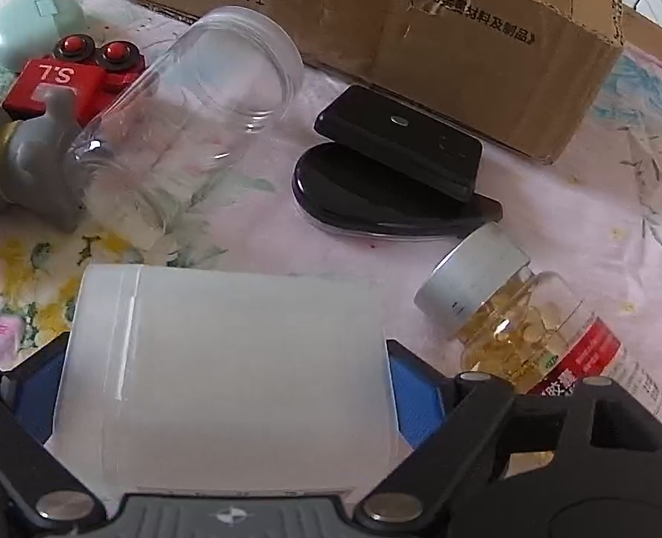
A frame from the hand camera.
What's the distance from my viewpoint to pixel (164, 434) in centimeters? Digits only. 11.0
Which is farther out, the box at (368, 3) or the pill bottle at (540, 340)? box
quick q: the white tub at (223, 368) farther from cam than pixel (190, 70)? Nope
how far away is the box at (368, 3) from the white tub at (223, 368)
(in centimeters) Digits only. 17.5
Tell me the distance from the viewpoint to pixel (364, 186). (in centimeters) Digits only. 21.7
